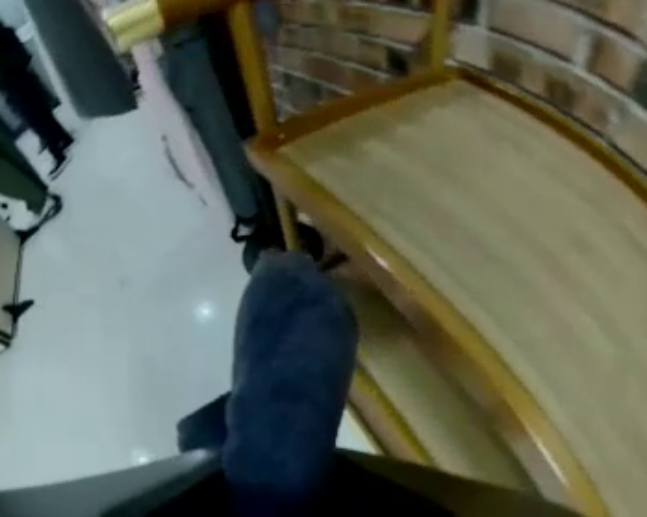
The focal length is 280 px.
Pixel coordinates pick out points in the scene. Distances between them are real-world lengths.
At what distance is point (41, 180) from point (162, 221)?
3.669ft

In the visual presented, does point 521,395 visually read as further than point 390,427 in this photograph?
No

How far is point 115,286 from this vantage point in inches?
37.39

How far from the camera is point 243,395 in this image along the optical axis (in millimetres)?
71

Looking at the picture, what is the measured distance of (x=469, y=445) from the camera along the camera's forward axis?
262mm

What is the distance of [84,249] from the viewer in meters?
1.105

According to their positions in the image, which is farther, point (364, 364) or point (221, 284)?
point (221, 284)

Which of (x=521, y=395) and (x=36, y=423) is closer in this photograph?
(x=521, y=395)

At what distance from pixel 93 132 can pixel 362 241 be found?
308.1cm

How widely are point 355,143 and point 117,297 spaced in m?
1.098

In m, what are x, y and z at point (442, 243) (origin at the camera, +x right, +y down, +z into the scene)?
(0.073, -0.010, 0.172)

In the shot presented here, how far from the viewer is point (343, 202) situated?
0.635ft

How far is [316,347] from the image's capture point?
0.257 feet

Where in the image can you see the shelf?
[555, 278]

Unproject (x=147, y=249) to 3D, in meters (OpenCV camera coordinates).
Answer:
(-0.743, -0.065, 1.060)

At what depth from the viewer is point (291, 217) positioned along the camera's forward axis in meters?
0.317

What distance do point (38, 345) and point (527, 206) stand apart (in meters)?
1.531

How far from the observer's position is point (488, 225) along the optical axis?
0.181 m

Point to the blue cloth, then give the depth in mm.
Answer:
(286, 378), 70 mm
